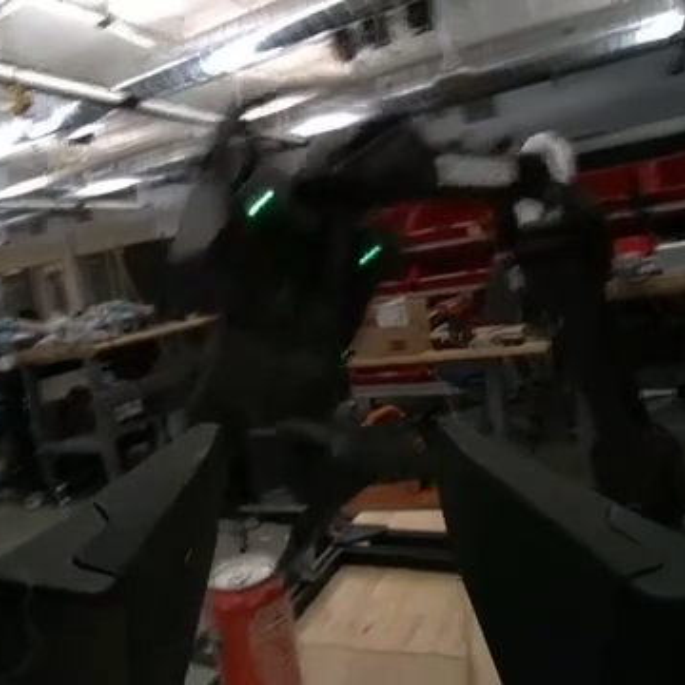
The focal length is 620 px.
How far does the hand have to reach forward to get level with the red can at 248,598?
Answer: ~10.3 inches
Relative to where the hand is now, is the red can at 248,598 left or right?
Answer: left
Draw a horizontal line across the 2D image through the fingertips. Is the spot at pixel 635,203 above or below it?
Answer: above
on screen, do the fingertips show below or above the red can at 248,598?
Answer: above
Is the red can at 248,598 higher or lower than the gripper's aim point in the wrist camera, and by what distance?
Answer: down by 10.6 inches
